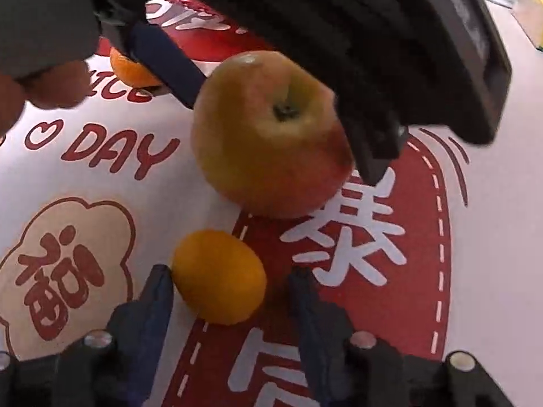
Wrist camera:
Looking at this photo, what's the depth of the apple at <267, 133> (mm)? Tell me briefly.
Roughly 114 mm.
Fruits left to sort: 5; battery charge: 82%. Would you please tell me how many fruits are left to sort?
There are 5 fruits left to sort.
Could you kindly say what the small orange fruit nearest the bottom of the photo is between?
It is between the two dark gripper fingers at the bottom of the photo.
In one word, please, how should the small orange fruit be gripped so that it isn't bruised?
Gently
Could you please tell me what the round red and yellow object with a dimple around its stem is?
It is an apple.
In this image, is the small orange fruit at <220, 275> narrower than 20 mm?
nope
